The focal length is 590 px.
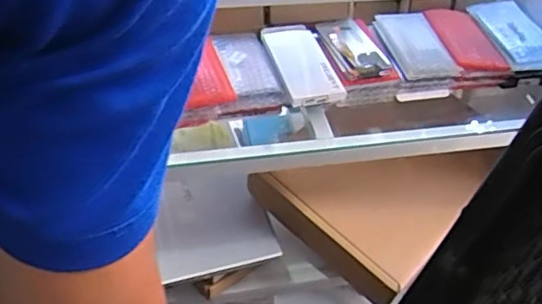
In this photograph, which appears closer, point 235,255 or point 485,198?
point 485,198

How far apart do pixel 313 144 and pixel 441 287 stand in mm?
264

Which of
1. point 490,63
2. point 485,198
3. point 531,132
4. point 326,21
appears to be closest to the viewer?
point 531,132

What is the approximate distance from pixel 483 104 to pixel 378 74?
35.8cm

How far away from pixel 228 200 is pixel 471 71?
43.4cm

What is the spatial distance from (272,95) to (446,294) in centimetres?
36.5

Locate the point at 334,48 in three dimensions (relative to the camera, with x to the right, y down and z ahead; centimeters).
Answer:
(9.8, -15.9, 90.6)

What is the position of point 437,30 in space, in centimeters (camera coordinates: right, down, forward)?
(27.6, -20.1, 95.9)

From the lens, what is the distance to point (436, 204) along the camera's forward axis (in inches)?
38.50

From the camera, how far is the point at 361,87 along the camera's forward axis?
34.57 inches

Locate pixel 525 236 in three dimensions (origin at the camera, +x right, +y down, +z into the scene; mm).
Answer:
(252, 84, 574)

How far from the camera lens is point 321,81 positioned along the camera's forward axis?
2.832ft

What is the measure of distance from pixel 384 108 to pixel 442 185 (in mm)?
190

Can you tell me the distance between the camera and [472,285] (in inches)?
25.00

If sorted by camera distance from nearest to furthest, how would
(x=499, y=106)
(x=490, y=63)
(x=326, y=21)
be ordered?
(x=490, y=63) < (x=326, y=21) < (x=499, y=106)

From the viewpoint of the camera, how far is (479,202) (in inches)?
24.69

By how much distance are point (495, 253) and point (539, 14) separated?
51.5 cm

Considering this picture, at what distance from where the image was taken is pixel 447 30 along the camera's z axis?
0.961m

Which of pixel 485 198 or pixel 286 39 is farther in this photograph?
pixel 286 39

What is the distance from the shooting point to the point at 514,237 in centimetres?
58.5

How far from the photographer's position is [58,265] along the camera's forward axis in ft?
0.858

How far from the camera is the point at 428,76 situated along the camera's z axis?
2.827 feet
